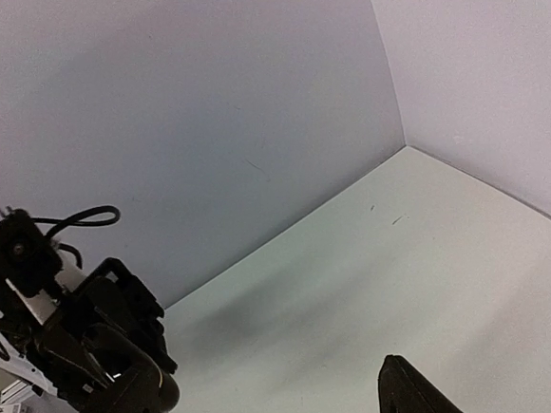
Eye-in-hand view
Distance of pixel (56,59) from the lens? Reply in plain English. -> Maybe 14.4 inches.
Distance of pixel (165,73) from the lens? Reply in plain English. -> Maybe 17.8 inches.
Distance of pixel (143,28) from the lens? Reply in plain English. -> Maybe 16.0 inches.
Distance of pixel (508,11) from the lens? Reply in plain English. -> Maybe 12.4 inches.
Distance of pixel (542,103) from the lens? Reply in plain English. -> Maybe 13.9 inches.
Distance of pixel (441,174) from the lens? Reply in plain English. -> Maybe 23.9 inches.
